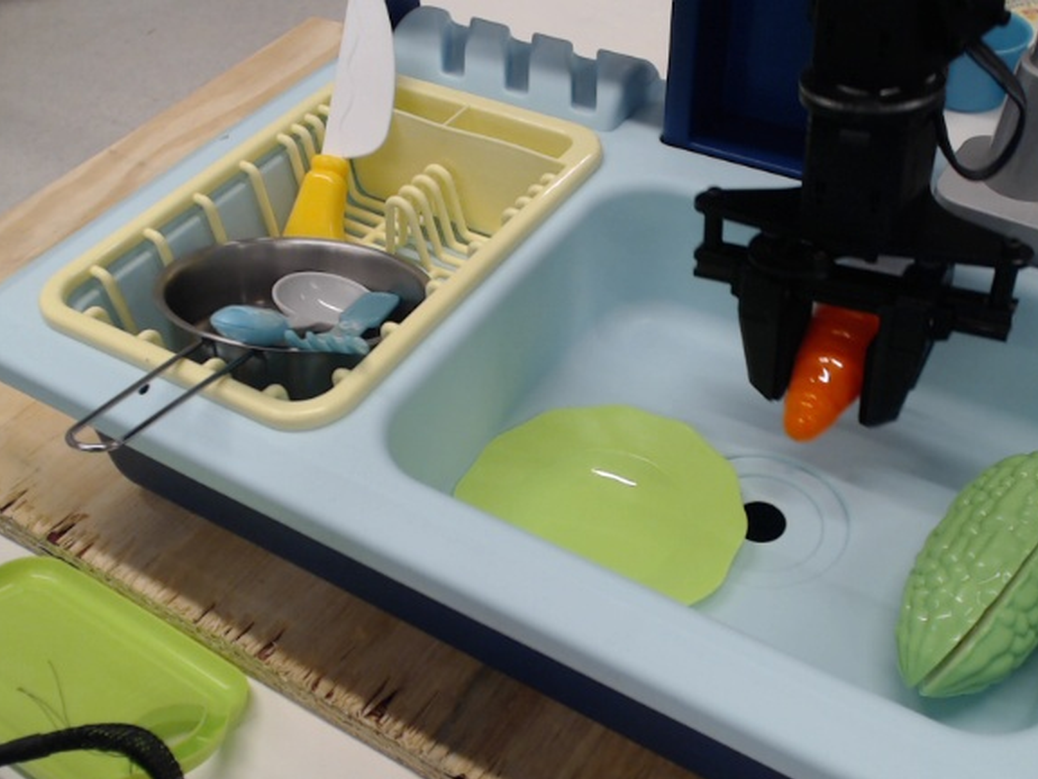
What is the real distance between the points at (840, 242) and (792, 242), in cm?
3.1
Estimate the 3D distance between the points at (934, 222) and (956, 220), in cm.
0.7
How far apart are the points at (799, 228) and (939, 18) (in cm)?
7.1
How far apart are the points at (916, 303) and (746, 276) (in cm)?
5.3
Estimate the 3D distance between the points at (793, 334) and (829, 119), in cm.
8.5
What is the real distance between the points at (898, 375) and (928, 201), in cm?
5.5
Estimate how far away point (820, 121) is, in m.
0.308
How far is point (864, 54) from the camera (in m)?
0.291
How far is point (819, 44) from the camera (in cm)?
29.8
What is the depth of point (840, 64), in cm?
29.7
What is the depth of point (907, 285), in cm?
33.7
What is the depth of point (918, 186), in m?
0.332
